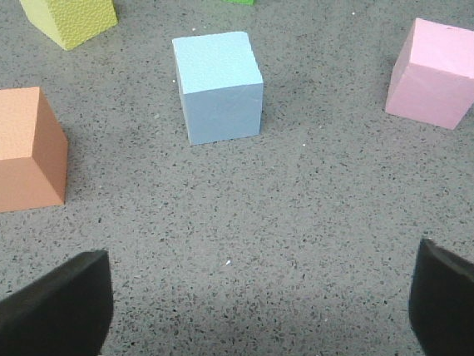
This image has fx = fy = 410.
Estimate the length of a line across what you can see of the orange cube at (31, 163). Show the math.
Real size ≈ 8.4 cm
Endpoints: (31, 87), (31, 207)
Size in pixels = 207 - 87 = 120 px
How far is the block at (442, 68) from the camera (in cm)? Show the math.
Real size ≈ 8.1 cm
Endpoints: (428, 122), (453, 27)
Size in pixels = √((453 - 428)² + (122 - 27)²) = 98 px
Depth = focal length × real size / size in pixels = 410 × 8.1 / 98 = 33.9 cm
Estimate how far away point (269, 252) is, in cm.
29.3
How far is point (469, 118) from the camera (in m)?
0.38
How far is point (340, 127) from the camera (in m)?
0.36
